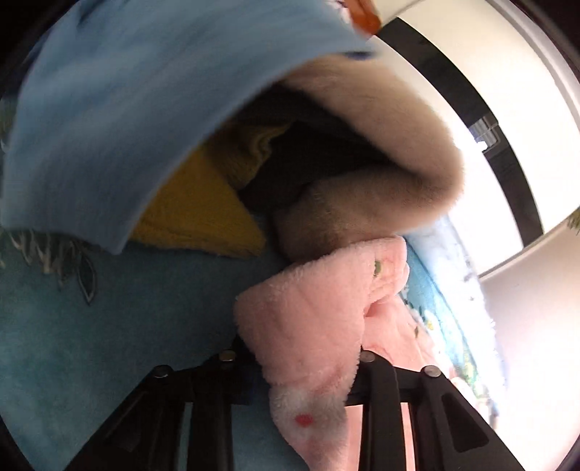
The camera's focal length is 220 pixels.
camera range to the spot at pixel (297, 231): 18.1 cm.
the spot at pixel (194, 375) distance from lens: 7.2 cm.
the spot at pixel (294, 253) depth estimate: 18.8 cm.
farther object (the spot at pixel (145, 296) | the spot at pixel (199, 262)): The spot at pixel (199, 262).
